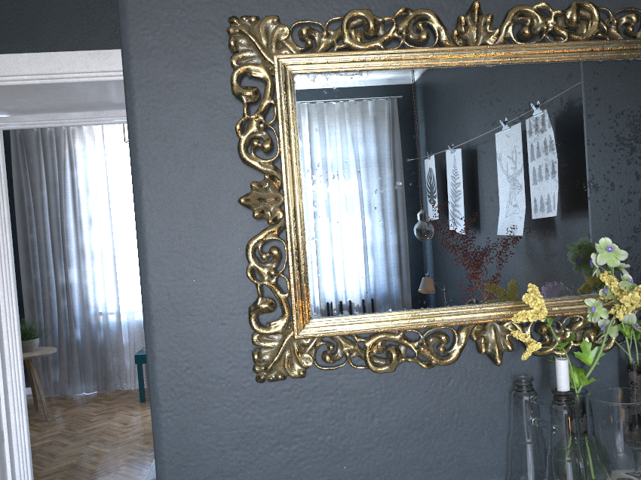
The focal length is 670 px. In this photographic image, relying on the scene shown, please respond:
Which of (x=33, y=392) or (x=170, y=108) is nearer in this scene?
(x=170, y=108)

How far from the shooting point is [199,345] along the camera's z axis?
1.44 m

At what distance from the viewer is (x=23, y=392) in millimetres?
3448

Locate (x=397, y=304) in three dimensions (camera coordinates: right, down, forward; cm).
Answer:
(17, 14, 144)

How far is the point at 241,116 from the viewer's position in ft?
4.70

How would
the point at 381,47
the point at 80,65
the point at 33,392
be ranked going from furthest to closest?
the point at 33,392 → the point at 80,65 → the point at 381,47

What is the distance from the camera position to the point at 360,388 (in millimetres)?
1461

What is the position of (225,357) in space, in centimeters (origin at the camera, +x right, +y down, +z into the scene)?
(-20, 25, 144)

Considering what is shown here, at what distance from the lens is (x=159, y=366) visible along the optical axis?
1.43m

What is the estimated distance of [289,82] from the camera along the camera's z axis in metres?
1.41

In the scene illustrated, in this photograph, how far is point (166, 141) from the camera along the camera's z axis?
1.42 m

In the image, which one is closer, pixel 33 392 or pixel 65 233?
pixel 33 392

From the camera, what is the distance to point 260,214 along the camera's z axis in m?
1.39

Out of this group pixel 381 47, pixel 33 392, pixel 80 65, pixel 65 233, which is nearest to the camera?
pixel 381 47

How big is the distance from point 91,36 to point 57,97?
614 millimetres

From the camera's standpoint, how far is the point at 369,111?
1430mm

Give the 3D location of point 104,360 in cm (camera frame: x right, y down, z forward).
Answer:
(-224, 125, 701)

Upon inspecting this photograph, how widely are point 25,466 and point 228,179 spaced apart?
271 centimetres

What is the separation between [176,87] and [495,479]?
1.11 metres

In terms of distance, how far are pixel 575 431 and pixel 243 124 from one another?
92 cm

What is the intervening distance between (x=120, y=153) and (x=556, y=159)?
6.15 meters

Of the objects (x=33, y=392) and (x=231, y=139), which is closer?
(x=231, y=139)

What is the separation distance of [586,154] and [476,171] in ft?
0.83
